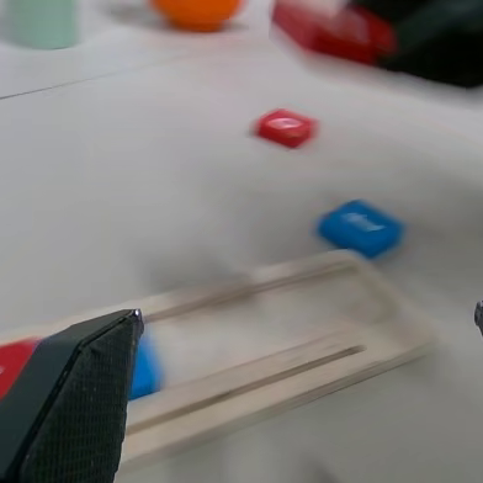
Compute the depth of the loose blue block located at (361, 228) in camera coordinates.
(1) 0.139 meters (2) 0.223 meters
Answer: 2
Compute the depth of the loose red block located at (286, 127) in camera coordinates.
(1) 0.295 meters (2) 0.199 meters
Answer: 1
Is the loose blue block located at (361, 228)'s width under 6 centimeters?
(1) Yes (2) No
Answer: 1
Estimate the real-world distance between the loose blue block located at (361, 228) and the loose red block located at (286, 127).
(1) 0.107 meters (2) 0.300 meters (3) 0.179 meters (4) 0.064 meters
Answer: 1
